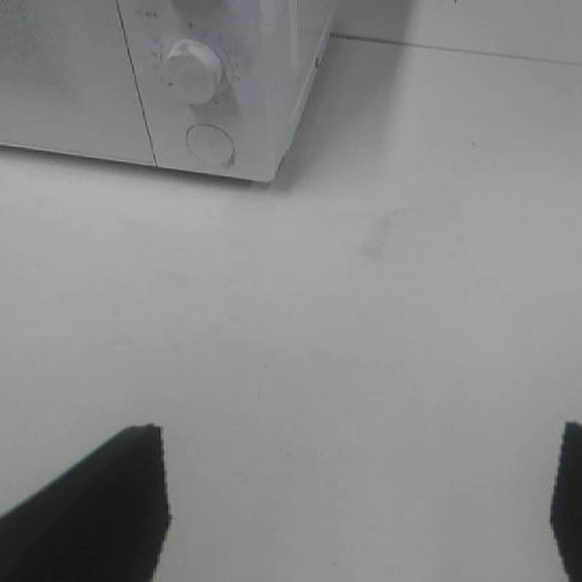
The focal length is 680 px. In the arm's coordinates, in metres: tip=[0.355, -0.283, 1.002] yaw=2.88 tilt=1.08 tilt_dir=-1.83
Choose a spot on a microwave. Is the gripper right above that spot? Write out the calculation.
Microwave: pixel (174, 84)
Going straight down, the gripper lands: below the image
Gap right in the image ≈ -0.112 m
Gap up in the image ≈ 0.333 m
Image right, in the arm's axes = (cos(yaw), sin(yaw)) = (cos(2.88), sin(2.88)) = (-0.966, 0.259)
Image up, in the arm's axes = (-sin(yaw), cos(yaw)) = (-0.259, -0.966)
Move = gap right × image right + gap up × image up = -0.112 × (-0.966, 0.259) + 0.333 × (-0.259, -0.966) = (0.022, -0.351) m
New position = tip + move = (0.355, -0.283) + (0.022, -0.351) = (0.377, -0.634) m
Length of the move = √(0.022² + (-0.351)²) = 0.352 m
Lined up (within 0.02 m)? 0.352 ≥ 0.02, so no
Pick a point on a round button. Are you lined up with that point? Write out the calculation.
Round button: pixel (210, 143)
Going straight down, the gripper lands: below the image
Gap right in the image ≈ -0.100 m
Gap up in the image ≈ 0.348 m
Image right, in the arm's axes = (cos(yaw), sin(yaw)) = (cos(2.88), sin(2.88)) = (-0.966, 0.259)
Image up, in the arm's axes = (-sin(yaw), cos(yaw)) = (-0.259, -0.966)
Move = gap right × image right + gap up × image up = -0.100 × (-0.966, 0.259) + 0.348 × (-0.259, -0.966) = (0.006, -0.362) m
New position = tip + move = (0.355, -0.283) + (0.006, -0.362) = (0.361, -0.645) m
Length of the move = √(0.006² + (-0.362)²) = 0.362 m
Lined up (within 0.02 m)? 0.362 ≥ 0.02, so no
